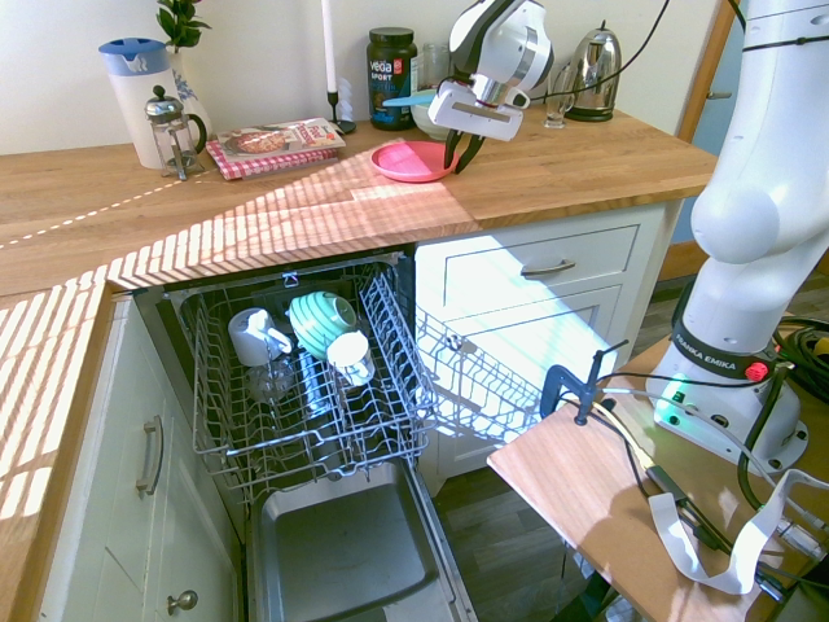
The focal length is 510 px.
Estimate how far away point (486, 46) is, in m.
0.820
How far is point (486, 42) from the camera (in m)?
0.815
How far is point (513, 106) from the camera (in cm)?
102.0
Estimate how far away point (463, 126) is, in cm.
102.6
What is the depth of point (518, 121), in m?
1.052
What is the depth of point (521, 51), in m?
0.838
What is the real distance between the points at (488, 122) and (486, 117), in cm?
1.4
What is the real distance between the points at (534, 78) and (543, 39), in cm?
6.0
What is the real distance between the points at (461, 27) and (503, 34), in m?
0.068
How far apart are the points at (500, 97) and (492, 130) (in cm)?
8.3
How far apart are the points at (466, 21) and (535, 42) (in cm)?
12.0
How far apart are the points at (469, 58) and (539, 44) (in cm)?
12.1
